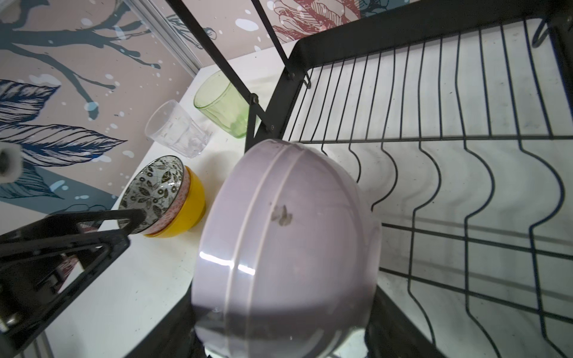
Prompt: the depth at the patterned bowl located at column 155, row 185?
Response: around 34.0 cm

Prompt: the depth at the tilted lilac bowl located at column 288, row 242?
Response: around 6.9 cm

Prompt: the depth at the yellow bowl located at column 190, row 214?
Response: around 29.7 cm

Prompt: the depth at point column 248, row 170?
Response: around 8.5 cm

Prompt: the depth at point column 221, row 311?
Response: around 6.9 cm

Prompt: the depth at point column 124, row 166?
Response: around 57.8 cm

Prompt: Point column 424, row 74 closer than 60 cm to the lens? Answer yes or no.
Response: yes

